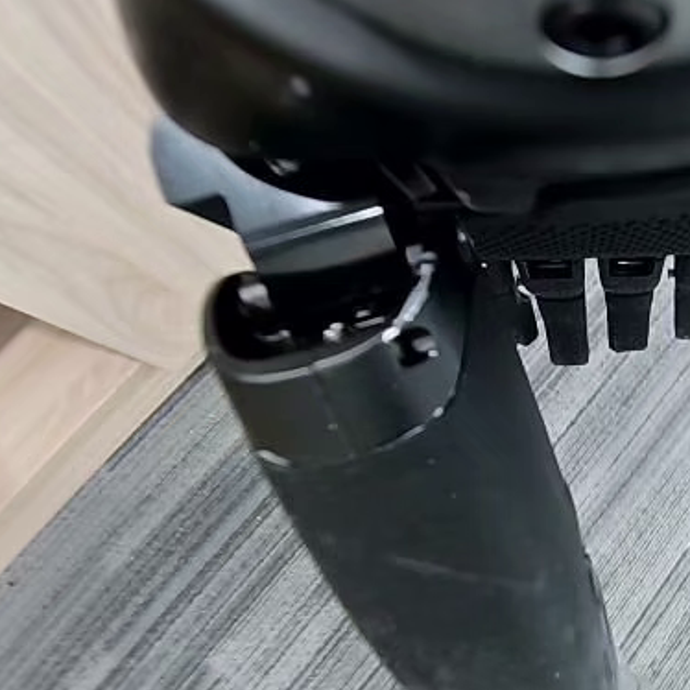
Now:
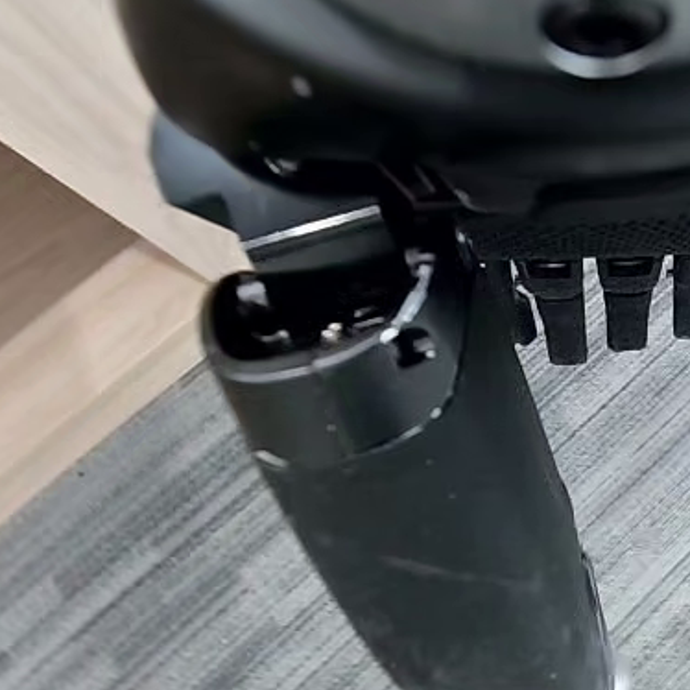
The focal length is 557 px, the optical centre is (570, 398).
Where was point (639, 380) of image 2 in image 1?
[604, 392]
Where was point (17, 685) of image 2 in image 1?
out of view
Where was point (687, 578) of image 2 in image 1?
[682, 585]
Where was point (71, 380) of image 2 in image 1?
out of view
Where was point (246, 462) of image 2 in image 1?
[195, 541]
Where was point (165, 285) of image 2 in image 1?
[75, 362]
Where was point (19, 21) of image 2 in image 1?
out of view
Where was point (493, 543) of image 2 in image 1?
on the gripper
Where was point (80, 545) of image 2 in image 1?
[24, 661]
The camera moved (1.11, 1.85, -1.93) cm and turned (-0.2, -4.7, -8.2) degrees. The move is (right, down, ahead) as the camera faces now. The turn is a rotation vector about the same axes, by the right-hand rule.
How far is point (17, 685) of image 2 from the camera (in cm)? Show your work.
Match in image 1: out of view, so can't triangulate
Depth by eye ~ 52.0 cm
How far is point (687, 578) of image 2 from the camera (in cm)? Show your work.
Match in image 1: (682, 585)
Lens distortion: small
With the camera's turn undone = (682, 585) rotated by (0.2, 4.7, 8.2) degrees = (702, 604)
Disparity in y = 604 - 578 = 26 px
Pixels from centre = 604 - 398 = 206 px
Depth = (focal length * move down - pixels from centre * move ahead) / disparity = (557 * 1.85 - 206 * (-1.93)) / 26 = (1030.45 - (-397.58)) / 26 = 1428.03 / 26 = 54.9 cm
